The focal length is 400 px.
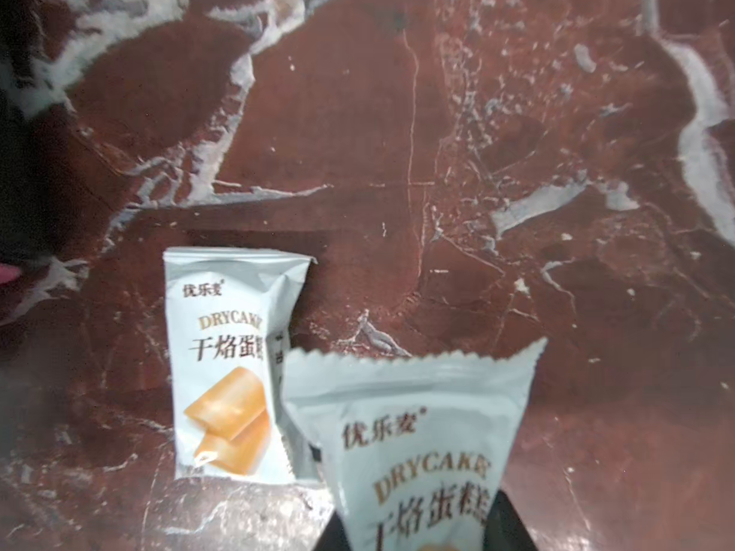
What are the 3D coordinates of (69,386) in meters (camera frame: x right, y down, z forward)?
(-0.118, 0.042, 0.180)

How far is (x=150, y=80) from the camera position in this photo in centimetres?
17.1

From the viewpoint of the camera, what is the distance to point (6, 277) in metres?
0.17

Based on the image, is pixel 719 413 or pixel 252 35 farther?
pixel 252 35

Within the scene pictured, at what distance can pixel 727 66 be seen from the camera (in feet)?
0.40

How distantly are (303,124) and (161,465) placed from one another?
0.14 m

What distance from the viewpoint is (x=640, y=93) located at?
127mm

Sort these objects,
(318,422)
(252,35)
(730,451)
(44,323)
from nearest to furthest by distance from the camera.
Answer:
(318,422) < (730,451) < (252,35) < (44,323)

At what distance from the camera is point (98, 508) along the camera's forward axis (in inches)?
6.98

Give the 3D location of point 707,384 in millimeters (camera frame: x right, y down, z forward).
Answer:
(115, 34, 122)

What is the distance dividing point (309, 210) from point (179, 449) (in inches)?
3.46

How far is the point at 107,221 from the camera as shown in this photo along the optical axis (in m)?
0.17

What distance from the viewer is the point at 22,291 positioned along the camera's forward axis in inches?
7.28

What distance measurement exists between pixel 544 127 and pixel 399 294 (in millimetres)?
75

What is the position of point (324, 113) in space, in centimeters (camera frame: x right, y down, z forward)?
(-1.5, -5.6, 15.4)

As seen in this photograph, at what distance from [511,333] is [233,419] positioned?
0.320ft

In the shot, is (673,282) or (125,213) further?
(125,213)

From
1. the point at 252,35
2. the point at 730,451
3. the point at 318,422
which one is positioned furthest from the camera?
the point at 252,35

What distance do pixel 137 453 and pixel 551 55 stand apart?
0.21 metres

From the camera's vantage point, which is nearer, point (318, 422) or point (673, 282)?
point (318, 422)

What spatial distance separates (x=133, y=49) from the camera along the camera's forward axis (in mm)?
172

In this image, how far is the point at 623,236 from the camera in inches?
5.05

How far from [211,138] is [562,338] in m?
0.15
